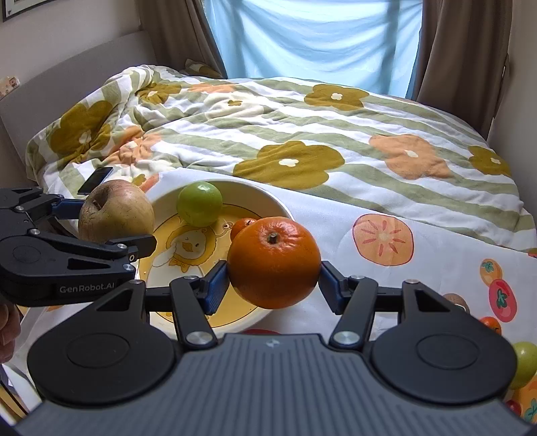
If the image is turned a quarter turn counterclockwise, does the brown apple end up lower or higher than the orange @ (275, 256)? lower
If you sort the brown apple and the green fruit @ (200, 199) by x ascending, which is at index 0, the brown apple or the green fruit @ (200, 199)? the brown apple
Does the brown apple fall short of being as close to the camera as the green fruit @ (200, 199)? no
